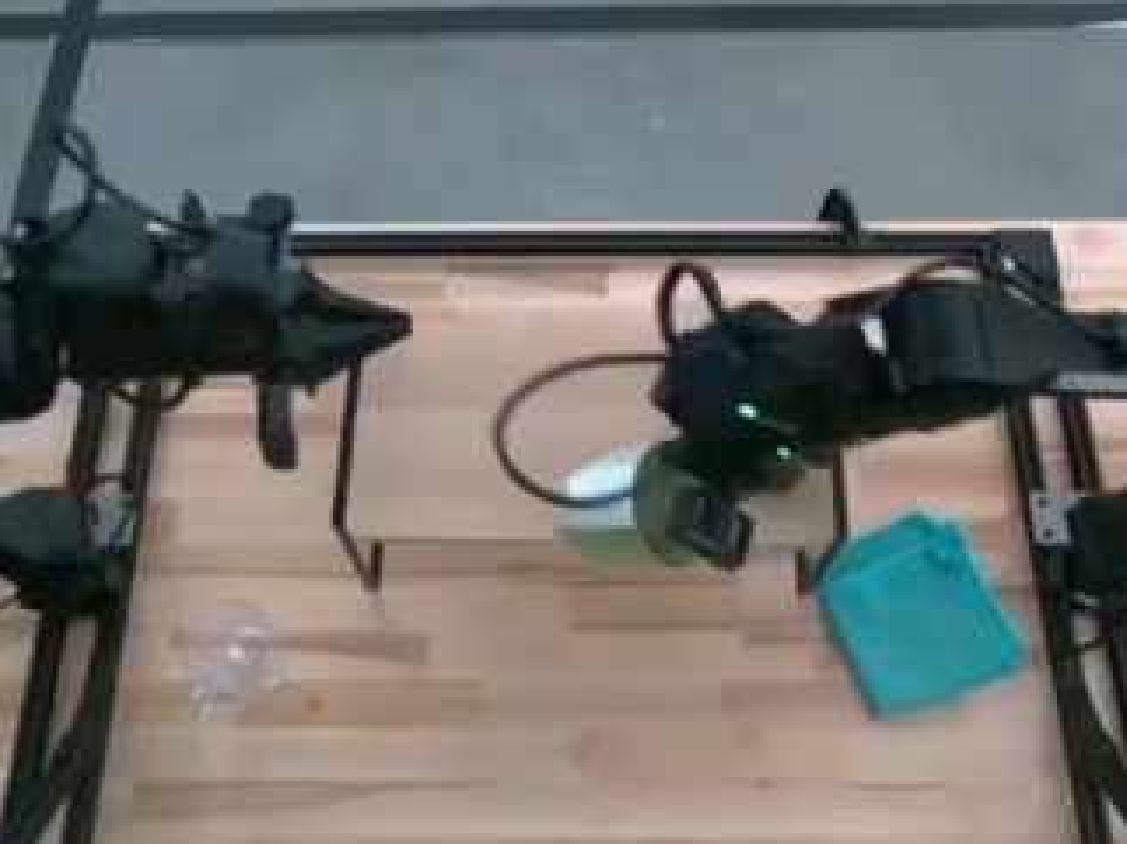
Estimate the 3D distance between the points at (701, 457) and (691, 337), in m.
0.087
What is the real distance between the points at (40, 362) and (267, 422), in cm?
13.5
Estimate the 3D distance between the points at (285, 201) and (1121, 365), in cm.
51.7
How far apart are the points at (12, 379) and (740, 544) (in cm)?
44.9
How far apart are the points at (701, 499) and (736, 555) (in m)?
0.042
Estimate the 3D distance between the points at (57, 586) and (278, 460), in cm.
35.3
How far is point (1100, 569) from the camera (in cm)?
88.5
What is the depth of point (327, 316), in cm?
73.2
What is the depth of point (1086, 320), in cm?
60.8
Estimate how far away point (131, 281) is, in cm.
63.5
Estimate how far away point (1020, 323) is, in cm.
59.5
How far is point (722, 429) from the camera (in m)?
0.698
